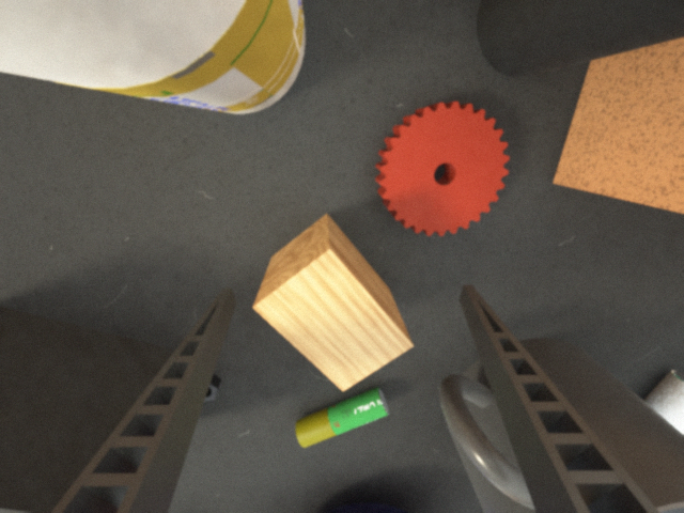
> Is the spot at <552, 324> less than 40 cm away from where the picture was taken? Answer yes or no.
yes
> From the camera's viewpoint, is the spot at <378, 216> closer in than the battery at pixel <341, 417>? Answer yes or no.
yes
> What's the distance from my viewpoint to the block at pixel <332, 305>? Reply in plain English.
The block at pixel <332, 305> is at a depth of 10.1 cm.
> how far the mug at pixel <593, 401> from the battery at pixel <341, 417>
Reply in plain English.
The mug at pixel <593, 401> and the battery at pixel <341, 417> sit about 11.3 cm from each other.
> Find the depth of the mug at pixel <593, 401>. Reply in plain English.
From the viewpoint of this photo, the mug at pixel <593, 401> is 12.8 cm away.
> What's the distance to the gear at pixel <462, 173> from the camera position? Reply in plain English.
From the viewpoint of this photo, the gear at pixel <462, 173> is 11.9 cm away.
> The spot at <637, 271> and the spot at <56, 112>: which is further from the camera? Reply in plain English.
Between the spot at <637, 271> and the spot at <56, 112>, the greater distance from the camera belongs to the spot at <637, 271>.
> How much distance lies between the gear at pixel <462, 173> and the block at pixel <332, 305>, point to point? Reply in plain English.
The actual distance between the gear at pixel <462, 173> and the block at pixel <332, 305> is close to 7.1 cm.
